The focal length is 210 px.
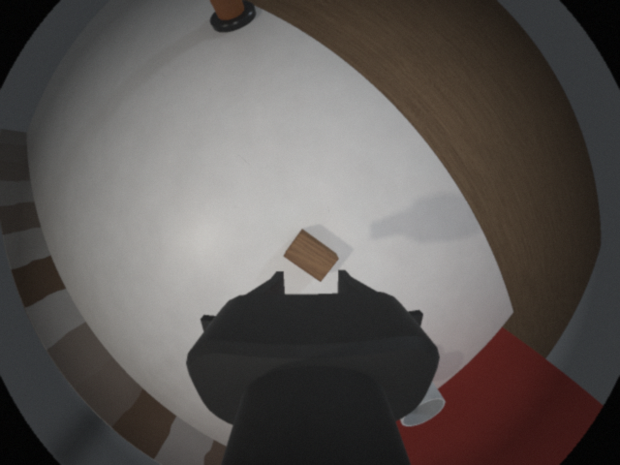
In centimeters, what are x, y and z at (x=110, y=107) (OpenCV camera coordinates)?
(-44.1, -27.8, 25.9)

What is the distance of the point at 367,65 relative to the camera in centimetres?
106.9

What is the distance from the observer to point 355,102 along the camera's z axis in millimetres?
272

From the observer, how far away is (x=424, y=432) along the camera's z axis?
37.3cm

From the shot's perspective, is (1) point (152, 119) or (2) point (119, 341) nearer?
(1) point (152, 119)

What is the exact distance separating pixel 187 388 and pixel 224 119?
57.4 centimetres

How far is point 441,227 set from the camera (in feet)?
0.979

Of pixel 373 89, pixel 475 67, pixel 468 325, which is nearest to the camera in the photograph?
pixel 373 89

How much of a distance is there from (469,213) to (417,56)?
5.128ft

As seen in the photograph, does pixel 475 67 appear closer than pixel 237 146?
No

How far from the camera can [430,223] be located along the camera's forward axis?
11.71 inches

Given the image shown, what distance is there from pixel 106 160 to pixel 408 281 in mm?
627

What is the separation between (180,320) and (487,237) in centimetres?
185.0

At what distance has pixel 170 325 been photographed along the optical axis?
32.2 cm

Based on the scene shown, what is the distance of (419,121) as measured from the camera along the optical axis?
1.123 m

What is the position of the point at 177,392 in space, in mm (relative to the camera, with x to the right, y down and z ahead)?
(-334, 405, 352)

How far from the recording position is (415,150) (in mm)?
282

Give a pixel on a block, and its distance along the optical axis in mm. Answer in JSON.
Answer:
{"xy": [311, 255], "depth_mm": 268}
